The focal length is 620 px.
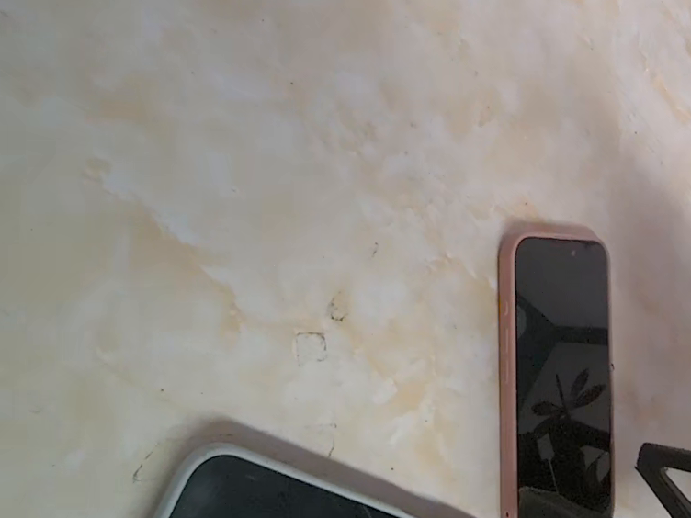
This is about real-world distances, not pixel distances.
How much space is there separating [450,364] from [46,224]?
0.160 m

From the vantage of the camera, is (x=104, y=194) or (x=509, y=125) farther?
(x=509, y=125)

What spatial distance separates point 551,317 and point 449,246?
0.218 feet

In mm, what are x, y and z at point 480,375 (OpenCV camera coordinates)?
(66, 52, 289)

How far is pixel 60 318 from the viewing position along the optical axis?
0.219 m

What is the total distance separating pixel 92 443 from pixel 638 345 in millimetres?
278

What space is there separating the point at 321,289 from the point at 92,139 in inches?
3.56

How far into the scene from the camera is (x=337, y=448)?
0.839 ft

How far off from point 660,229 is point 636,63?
0.327 feet

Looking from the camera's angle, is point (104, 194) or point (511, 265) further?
point (511, 265)

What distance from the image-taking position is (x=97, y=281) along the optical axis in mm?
224

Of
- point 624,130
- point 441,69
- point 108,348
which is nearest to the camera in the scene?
point 108,348

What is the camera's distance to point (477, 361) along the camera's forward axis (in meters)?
0.289

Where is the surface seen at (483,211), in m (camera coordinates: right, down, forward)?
(0.069, -0.022, 0.295)

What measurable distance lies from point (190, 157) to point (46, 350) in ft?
0.237

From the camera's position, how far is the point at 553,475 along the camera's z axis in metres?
0.295

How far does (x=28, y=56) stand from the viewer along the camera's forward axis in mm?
220

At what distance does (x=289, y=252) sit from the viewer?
25.2 centimetres

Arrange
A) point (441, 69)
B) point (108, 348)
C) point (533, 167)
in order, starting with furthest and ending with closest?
point (533, 167) > point (441, 69) > point (108, 348)

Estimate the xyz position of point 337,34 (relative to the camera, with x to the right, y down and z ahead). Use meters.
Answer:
(-0.001, -0.088, 0.265)

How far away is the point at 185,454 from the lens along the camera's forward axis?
0.762ft

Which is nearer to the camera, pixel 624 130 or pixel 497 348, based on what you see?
pixel 497 348

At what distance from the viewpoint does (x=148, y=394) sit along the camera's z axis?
22.8 cm
